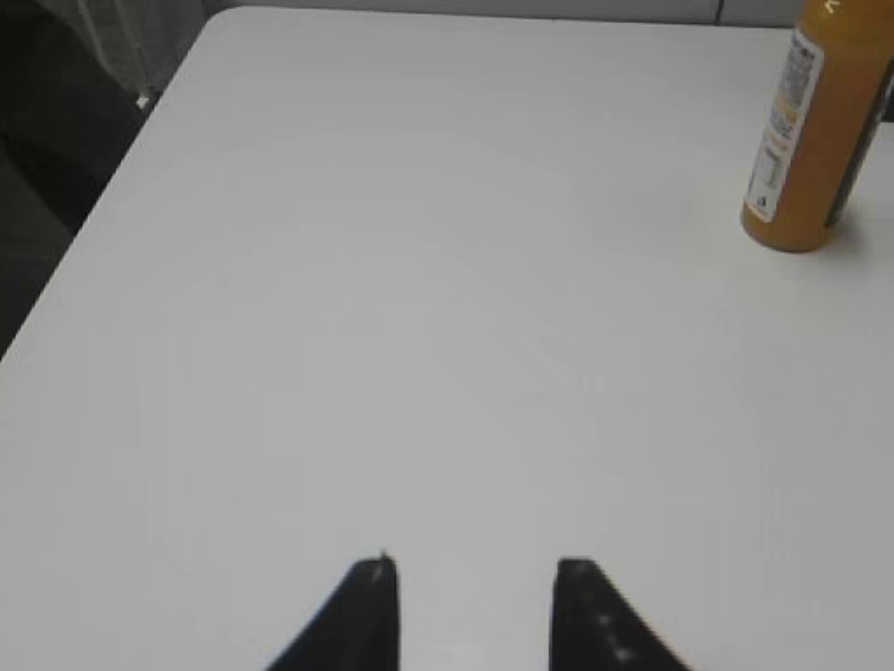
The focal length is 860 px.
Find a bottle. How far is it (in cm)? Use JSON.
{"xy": [849, 44], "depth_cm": 40.5}
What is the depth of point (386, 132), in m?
0.591
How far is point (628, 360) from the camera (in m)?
0.450
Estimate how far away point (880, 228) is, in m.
0.501
